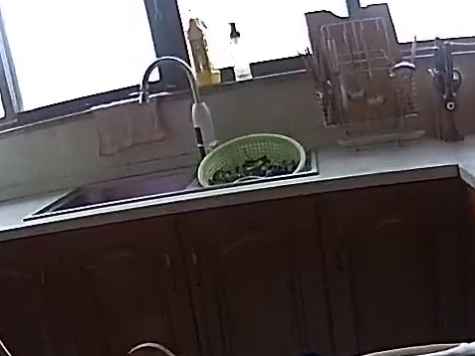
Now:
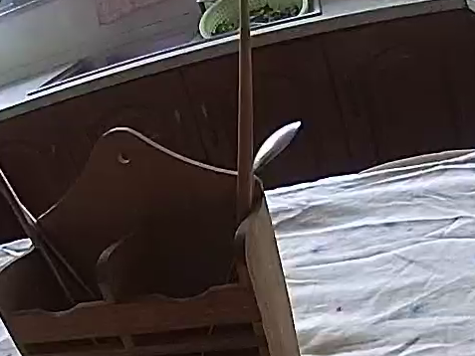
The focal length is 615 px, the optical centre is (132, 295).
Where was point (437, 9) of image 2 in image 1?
[430, 177]
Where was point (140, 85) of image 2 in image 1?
[135, 226]
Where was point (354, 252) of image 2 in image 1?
out of view
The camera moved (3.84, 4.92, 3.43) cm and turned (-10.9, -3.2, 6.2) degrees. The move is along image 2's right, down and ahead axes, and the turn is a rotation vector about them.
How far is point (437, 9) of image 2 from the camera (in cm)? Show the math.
Match in image 1: (430, 177)
Lens distortion: too large to triangulate
Depth ≈ 113.5 cm
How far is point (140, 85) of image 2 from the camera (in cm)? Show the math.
Match in image 1: (135, 226)
Lens distortion: too large to triangulate
Depth ≈ 144.4 cm
